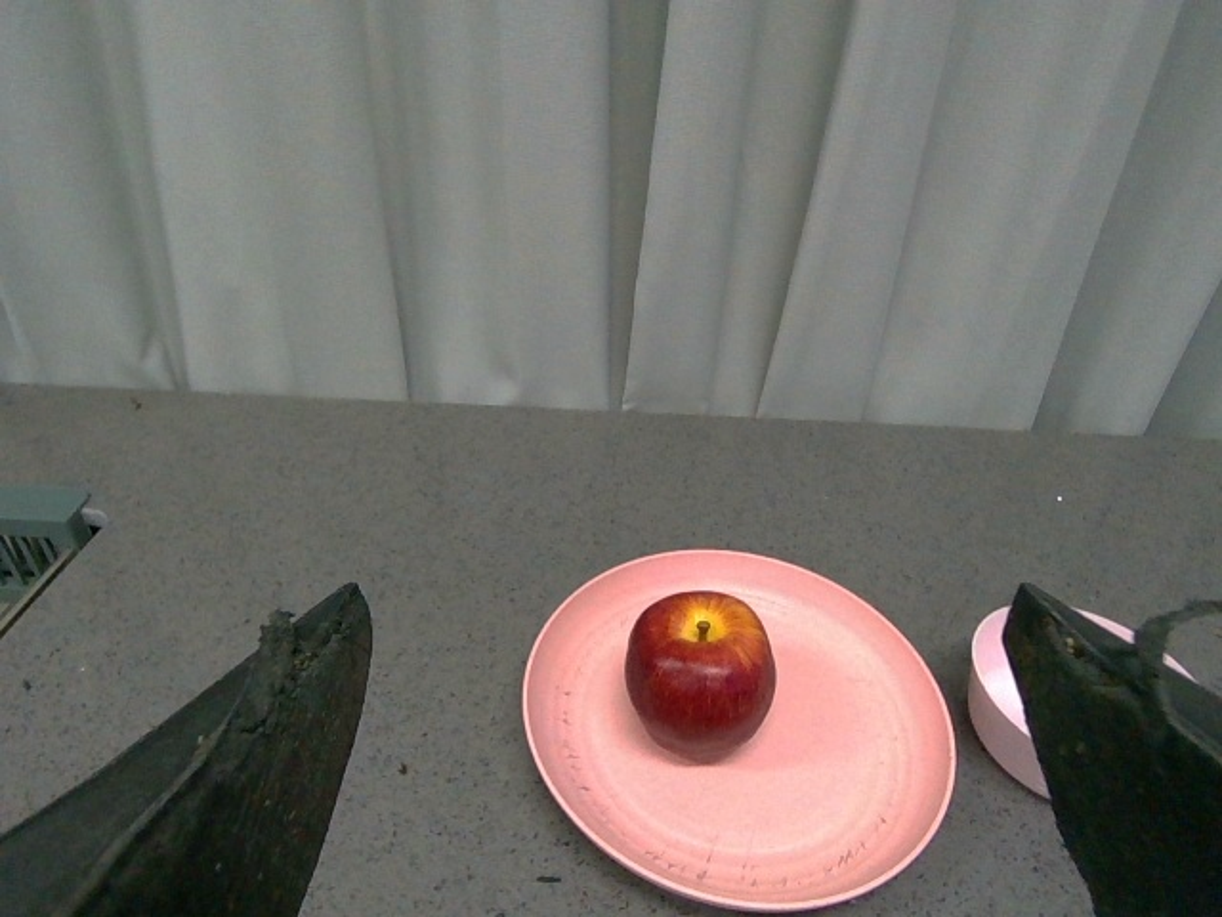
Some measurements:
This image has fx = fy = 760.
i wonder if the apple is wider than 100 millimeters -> No
